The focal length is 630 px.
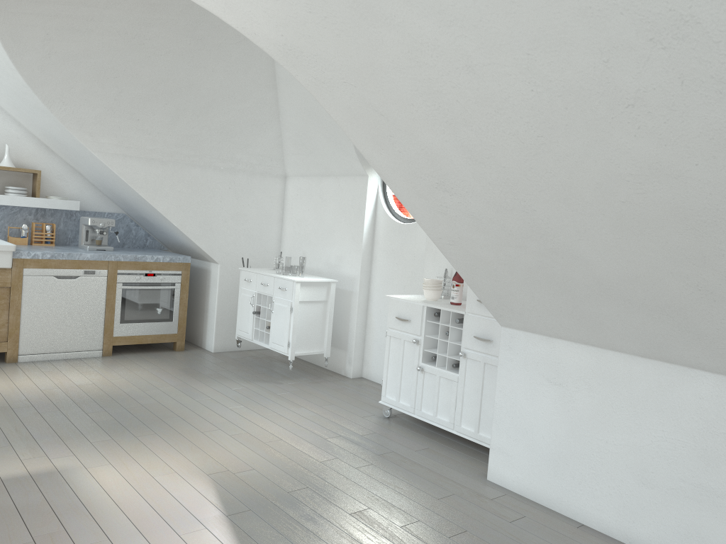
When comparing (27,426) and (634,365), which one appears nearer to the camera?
(634,365)

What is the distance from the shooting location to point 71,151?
19.3 ft

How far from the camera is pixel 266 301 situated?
587cm

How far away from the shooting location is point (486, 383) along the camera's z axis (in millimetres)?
3978

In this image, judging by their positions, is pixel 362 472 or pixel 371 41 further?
pixel 362 472

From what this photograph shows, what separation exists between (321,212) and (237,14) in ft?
12.5

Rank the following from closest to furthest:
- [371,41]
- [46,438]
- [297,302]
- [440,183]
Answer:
[371,41] → [440,183] → [46,438] → [297,302]

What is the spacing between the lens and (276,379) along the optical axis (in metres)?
5.56

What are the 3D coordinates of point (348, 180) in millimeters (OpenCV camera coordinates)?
(-138, -691, 5950)

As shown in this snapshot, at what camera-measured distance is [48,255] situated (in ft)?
18.0

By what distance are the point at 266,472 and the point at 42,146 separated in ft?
14.5

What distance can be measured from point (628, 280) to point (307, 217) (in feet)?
14.1

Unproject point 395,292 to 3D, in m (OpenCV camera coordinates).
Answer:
(0.29, 0.35, 5.59)

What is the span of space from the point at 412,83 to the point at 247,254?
4574 millimetres

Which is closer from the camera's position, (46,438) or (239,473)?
(239,473)

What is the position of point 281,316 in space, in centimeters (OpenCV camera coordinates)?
(-72, 56, 554)

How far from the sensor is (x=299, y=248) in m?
6.54

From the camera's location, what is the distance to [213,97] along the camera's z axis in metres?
5.46

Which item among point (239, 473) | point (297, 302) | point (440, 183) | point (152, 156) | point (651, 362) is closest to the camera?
point (440, 183)

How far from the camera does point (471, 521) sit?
313 cm

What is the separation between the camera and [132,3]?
4.26 meters

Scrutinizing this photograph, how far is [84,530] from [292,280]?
2930 millimetres

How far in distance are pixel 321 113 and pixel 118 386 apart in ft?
9.13
